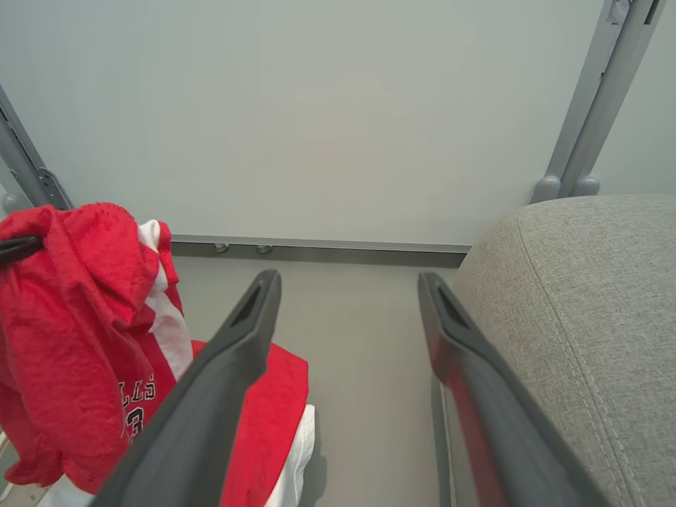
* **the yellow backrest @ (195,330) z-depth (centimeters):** not in this picture
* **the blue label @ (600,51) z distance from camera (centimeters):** not visible
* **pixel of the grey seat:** (646,316)
